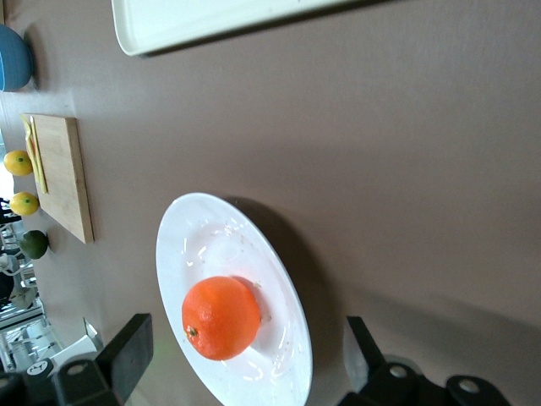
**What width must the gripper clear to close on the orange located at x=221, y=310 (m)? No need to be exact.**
About 0.07 meters.

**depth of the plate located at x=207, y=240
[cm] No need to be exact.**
The camera is 34 centimeters from the plate located at x=207, y=240.

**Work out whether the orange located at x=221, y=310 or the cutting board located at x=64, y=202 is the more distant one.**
The cutting board is farther.

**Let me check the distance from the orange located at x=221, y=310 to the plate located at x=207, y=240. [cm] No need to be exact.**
It comes to 9 centimeters.

